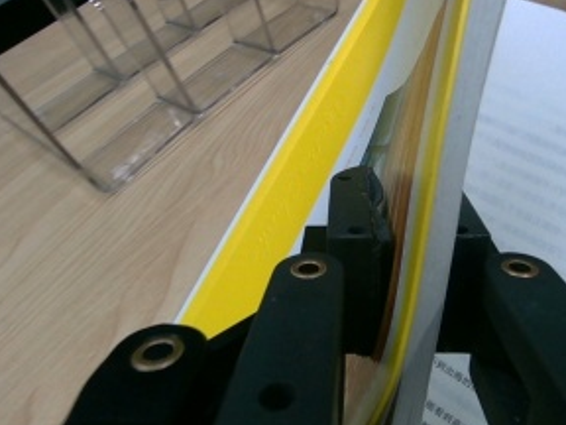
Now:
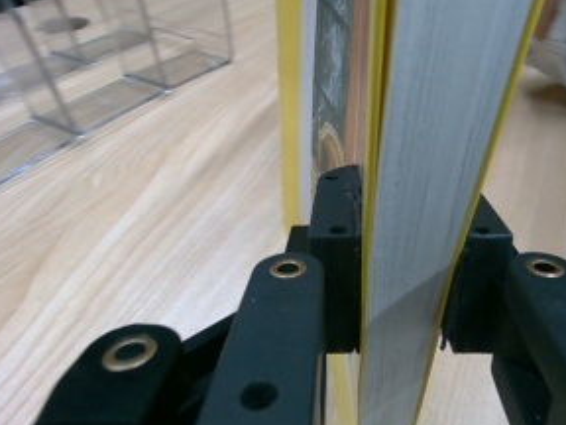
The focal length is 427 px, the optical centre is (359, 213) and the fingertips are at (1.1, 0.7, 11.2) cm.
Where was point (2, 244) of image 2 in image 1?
[146, 233]
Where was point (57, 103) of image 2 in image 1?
[175, 81]
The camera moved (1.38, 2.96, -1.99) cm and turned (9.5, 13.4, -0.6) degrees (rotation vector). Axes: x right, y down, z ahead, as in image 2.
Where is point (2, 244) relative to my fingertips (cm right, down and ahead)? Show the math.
Match in image 1: (146, 233)
Lens distortion: small
Without the rotation = (146, 233) rotated by (-9.5, -13.4, 0.6) degrees = (-7, 312)
Shift in y = 312 − 244 = 68 px
Pixels from centre = 312 − 213 = 99 px
Depth = (focal length × move down − pixels from centre × move ahead) / shift = (427 × 2.96 − 99 × (-1.99)) / 68 = (1263.92 − (-197.01)) / 68 = 1460.93 / 68 = 21.5 cm
Right of the camera ≈ -18.2 cm
Down from the camera ≈ 1.6 cm
Offset = (right, down, depth) − fingertips = (-18.2, 1.6, 21.5) − (1.1, 0.7, 11.2) = (-19.3, 0.9, 10.3) cm
Between the fingers? no
